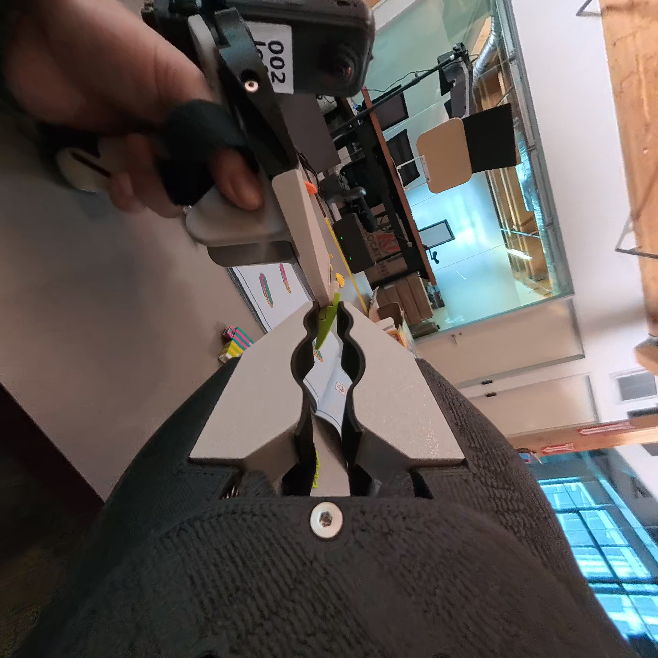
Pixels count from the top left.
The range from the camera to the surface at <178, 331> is 185 millimeters.
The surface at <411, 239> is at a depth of 1796 millimeters.
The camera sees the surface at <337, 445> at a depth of 327 millimeters.
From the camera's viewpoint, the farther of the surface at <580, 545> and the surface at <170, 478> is the surface at <580, 545>.
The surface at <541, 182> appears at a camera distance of 3260 millimeters.
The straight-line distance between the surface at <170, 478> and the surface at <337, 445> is 290 millimeters.
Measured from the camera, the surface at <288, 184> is 125 millimeters away.
